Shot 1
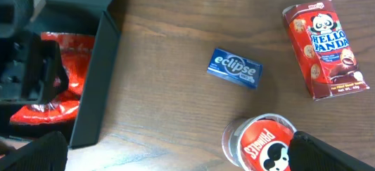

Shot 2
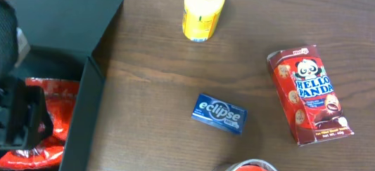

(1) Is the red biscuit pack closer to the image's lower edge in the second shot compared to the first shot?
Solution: Yes
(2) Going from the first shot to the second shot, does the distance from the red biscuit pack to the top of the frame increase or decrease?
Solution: Increase
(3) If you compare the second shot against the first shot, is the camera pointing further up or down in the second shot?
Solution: Up
